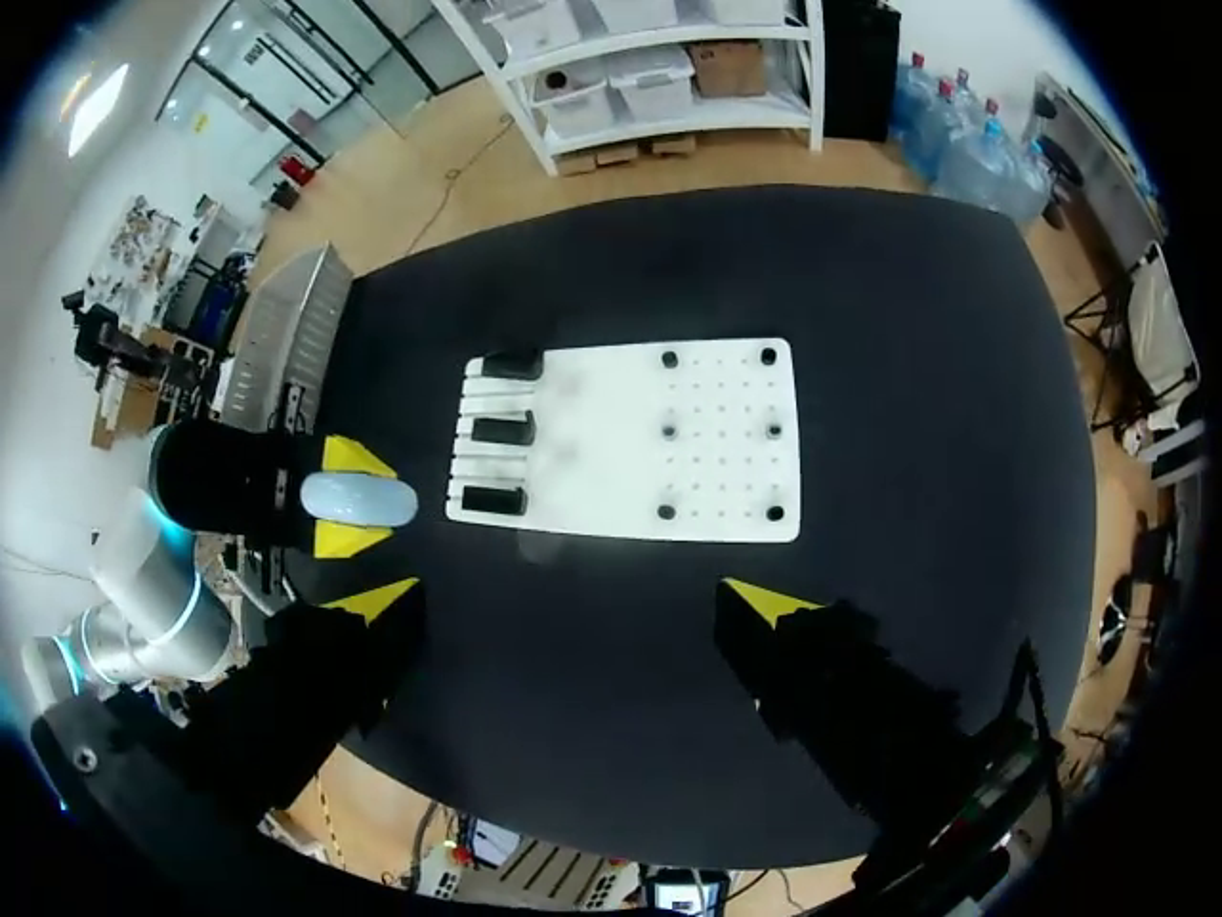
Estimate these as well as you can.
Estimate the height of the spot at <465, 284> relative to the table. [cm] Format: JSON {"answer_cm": 0.0}
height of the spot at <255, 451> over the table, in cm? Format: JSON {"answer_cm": 19.5}
